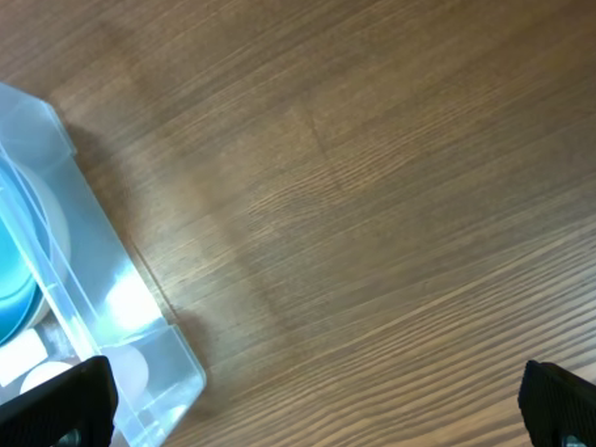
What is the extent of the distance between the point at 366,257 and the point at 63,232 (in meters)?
0.259

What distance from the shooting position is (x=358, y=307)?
1.268 feet

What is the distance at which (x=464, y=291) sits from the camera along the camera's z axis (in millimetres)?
364

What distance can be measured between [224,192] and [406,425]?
0.901 feet

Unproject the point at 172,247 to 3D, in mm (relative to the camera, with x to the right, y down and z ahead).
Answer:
(-123, 23, 431)

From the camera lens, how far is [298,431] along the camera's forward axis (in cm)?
40.3

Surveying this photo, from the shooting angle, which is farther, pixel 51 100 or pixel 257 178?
pixel 51 100

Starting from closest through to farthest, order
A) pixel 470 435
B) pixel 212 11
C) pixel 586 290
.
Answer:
1. pixel 586 290
2. pixel 470 435
3. pixel 212 11

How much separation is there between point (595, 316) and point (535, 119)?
0.571 ft

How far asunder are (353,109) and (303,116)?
0.047 meters

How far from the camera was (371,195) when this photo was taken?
1.253 feet

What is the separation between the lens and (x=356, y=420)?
15.31 inches

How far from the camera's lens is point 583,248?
0.339 m

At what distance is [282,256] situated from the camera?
40.3cm

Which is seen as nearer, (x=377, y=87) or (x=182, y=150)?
(x=377, y=87)

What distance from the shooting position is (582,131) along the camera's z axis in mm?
338

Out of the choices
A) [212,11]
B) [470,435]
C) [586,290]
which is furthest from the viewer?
[212,11]

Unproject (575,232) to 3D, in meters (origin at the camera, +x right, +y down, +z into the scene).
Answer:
(0.235, 0.008, 0.341)

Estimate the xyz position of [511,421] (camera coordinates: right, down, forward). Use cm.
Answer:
(18.7, 17.3, 35.6)

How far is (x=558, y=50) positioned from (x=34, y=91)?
20.13 inches

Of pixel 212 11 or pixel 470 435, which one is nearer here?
pixel 470 435

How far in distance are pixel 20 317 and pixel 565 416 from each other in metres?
0.485

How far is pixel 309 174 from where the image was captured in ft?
1.297
